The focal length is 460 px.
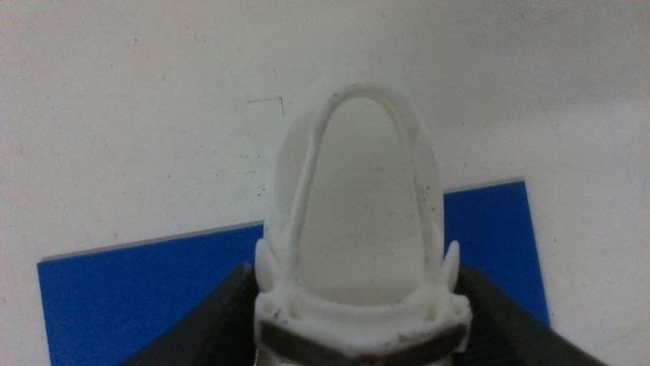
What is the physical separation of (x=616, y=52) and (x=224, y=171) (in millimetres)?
156

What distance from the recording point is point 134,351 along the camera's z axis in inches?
7.05

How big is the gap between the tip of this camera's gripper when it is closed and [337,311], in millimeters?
29

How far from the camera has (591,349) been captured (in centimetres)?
16.4

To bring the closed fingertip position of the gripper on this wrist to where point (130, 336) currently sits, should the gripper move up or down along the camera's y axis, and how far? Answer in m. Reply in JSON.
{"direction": "down", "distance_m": 0.027}

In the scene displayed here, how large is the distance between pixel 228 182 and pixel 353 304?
95 mm

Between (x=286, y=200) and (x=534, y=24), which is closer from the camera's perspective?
(x=286, y=200)

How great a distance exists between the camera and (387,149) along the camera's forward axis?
0.440ft

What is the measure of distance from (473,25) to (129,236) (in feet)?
0.518

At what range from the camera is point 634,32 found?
0.566 ft

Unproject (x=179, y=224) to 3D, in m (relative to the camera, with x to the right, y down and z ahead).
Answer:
(-0.055, 0.015, 0.182)

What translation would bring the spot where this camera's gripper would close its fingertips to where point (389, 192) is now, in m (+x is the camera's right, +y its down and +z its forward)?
(0.012, -0.030, 0.005)

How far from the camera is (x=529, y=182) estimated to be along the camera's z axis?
0.559 feet

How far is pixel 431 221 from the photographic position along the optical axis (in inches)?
6.47

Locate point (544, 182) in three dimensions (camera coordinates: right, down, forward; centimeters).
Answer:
(8.4, -0.1, 17.0)

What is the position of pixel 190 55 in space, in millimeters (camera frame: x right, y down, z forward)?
(-52, -53, 186)

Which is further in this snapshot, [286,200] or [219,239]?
[219,239]

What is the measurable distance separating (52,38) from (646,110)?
235mm

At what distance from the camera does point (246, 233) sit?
17.9cm

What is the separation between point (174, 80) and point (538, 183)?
147 mm

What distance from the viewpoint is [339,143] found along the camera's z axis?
5.25 inches

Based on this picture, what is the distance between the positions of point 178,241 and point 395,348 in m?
0.118

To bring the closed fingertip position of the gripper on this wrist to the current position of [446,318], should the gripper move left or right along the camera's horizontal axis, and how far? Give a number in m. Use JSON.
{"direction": "right", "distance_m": 0.019}

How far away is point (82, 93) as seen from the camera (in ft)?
0.619
